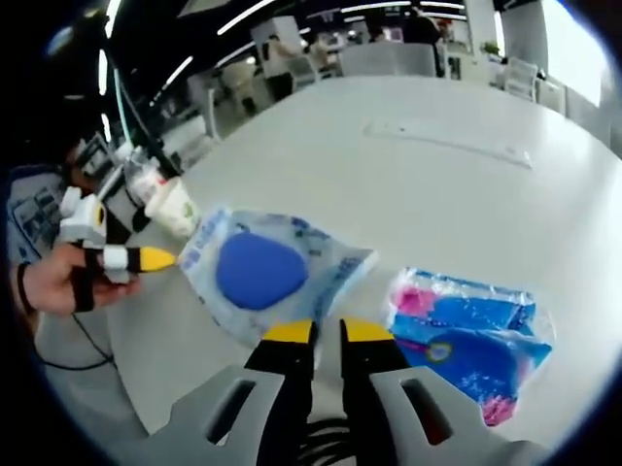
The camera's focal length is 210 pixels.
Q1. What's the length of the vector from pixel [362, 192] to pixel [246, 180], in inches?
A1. 7.8

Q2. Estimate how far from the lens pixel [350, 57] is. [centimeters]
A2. 73.4

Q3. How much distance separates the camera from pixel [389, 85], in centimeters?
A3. 52.3

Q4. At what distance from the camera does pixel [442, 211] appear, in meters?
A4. 0.183

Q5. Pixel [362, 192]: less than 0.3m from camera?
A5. yes

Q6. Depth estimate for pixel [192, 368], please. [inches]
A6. 5.4

